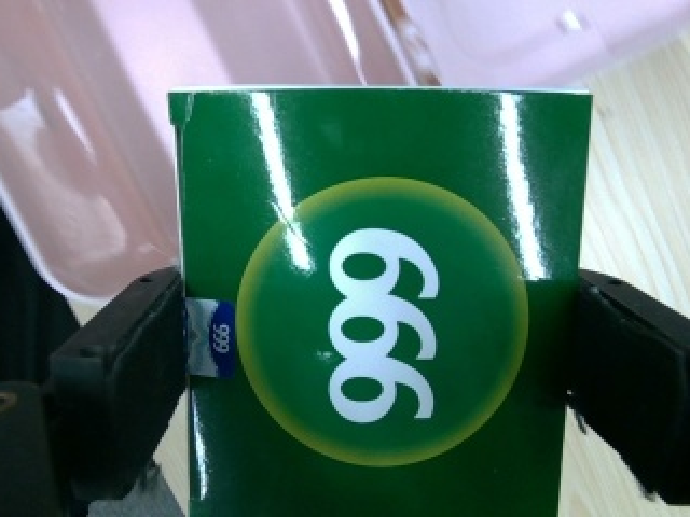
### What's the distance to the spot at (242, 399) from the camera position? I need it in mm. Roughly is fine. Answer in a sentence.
The camera is 88 mm from the spot at (242, 399).

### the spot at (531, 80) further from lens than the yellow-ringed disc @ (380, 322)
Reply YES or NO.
YES

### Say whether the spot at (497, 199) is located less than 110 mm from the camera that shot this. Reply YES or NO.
YES

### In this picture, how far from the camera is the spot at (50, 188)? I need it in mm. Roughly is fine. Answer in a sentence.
It's roughly 261 mm from the lens.

